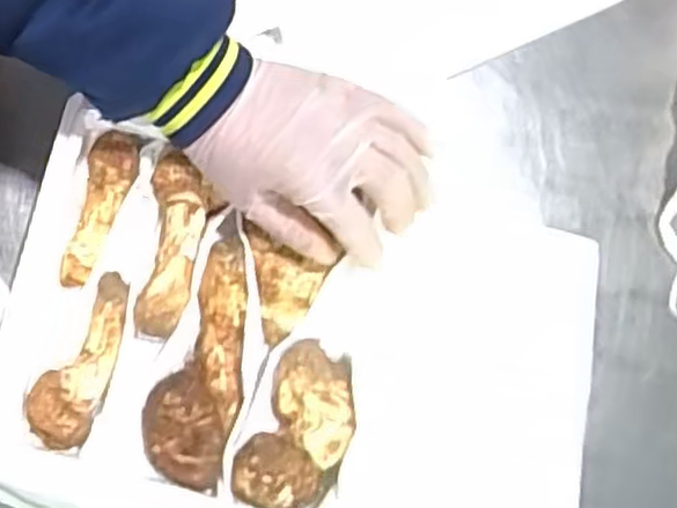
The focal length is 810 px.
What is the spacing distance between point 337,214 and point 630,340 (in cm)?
28.7

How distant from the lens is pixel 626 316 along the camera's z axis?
0.635 metres

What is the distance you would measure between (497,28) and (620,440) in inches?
11.97

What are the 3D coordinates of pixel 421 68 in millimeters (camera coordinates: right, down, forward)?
(62, -144, 633)

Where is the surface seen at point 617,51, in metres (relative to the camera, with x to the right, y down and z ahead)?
(0.208, -0.158, 0.656)

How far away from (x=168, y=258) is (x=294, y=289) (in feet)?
0.251

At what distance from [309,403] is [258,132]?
15.7 centimetres

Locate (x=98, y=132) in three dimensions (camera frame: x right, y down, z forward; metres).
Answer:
(-0.152, -0.076, 0.489)

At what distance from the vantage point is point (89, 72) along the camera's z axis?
393mm

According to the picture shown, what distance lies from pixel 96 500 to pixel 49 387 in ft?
0.278

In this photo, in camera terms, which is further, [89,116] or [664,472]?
[664,472]

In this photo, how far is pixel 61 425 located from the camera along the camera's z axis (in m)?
0.451

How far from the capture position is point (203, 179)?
47.4 cm

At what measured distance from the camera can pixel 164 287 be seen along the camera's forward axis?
0.468m

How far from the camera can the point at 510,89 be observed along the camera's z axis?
0.641 metres

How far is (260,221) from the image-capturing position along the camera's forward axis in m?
0.463

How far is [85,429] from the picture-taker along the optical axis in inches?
17.98

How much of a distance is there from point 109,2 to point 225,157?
0.356 feet

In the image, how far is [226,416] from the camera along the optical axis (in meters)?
0.468
